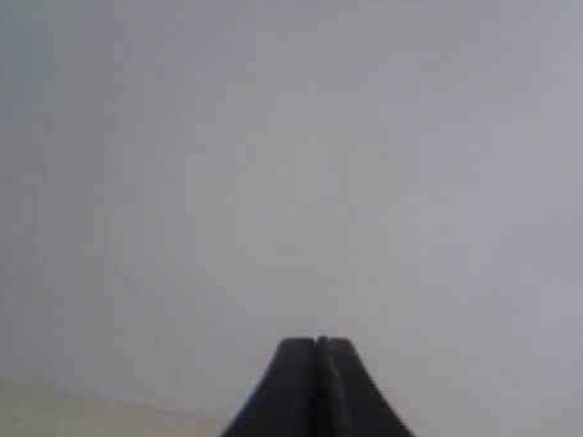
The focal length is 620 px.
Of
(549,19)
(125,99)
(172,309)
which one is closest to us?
(549,19)

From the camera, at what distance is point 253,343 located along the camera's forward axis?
2.356ft

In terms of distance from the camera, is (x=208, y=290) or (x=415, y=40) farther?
(x=208, y=290)

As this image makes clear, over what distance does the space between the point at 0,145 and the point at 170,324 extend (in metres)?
0.262

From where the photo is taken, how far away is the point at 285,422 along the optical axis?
3.36 inches

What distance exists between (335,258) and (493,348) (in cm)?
20.2

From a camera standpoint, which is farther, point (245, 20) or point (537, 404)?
point (537, 404)

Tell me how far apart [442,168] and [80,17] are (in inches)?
14.58

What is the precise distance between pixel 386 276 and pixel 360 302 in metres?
0.044

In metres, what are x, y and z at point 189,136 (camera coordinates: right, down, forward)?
(-0.101, -0.082, 0.629)

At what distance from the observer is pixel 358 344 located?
699 mm

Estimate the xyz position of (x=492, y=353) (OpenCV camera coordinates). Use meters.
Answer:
(0.221, 0.149, 0.683)

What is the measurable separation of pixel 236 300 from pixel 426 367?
226 mm

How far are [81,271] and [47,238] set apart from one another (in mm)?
51

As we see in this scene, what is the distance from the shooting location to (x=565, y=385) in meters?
0.686

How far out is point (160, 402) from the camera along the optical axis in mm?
770

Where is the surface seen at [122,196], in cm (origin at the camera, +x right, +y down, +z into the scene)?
(-17.8, -2.3, 66.8)

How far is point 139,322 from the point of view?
0.730 metres

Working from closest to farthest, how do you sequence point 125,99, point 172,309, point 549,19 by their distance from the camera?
point 549,19
point 125,99
point 172,309

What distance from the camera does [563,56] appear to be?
0.549m

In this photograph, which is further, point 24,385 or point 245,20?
point 24,385

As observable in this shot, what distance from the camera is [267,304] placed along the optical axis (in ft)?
2.280

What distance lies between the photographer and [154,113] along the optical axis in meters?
0.624
